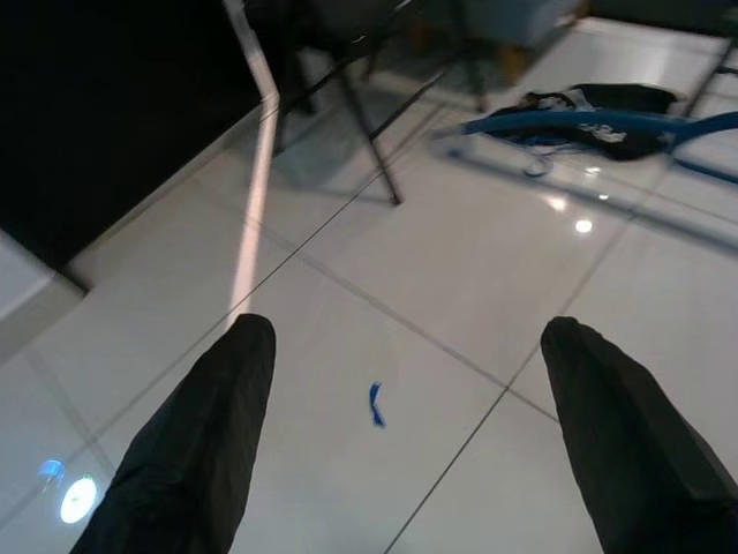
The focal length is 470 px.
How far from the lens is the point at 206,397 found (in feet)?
0.236

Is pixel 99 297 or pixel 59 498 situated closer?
pixel 59 498

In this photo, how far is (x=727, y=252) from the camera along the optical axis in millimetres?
869

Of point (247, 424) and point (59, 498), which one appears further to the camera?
point (59, 498)

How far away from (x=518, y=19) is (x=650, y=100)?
1.203 ft

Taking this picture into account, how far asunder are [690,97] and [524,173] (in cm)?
45.7

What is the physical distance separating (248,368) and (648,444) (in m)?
0.064

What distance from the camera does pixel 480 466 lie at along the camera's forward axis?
0.733 metres

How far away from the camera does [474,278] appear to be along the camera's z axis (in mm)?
923

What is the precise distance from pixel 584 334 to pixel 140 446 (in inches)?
3.19

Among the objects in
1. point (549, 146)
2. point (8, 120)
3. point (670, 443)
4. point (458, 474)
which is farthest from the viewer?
point (549, 146)

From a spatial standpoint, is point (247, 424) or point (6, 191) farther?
point (6, 191)

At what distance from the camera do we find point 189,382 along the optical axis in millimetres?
78

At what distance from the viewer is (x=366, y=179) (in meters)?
1.132

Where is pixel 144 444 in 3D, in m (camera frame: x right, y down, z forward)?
(-0.033, 0.025, 0.067)

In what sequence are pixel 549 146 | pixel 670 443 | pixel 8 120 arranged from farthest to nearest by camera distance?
pixel 549 146 → pixel 8 120 → pixel 670 443

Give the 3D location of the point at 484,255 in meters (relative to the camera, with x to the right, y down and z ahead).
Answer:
(0.232, -0.042, 0.947)

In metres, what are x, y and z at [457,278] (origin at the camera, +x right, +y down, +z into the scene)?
(0.172, 0.005, 0.929)

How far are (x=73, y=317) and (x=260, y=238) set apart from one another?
1.464ft

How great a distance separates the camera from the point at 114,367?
3.060 feet

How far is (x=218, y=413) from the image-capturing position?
70 millimetres

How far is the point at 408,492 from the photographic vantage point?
2.383 ft

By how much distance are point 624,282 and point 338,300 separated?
55.0 centimetres
